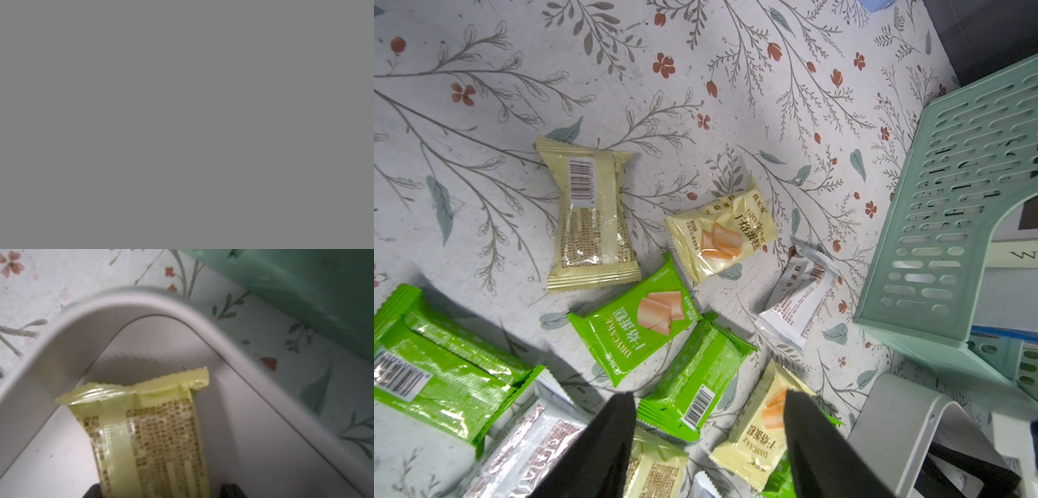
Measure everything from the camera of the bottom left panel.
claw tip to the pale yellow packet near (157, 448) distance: 1 inch
